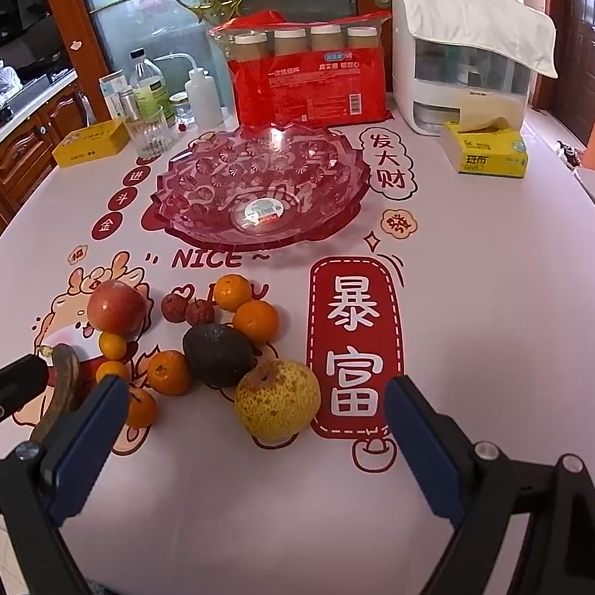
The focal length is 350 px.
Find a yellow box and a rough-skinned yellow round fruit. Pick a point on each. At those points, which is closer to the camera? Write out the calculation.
Yellow box: pixel (491, 151), depth ≈ 42.0 cm
Rough-skinned yellow round fruit: pixel (277, 399), depth ≈ 25.2 cm
Depths: 25.2 < 42.0
Closer to the camera: rough-skinned yellow round fruit
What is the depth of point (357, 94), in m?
0.543
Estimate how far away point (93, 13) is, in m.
0.569
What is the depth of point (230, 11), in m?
0.571
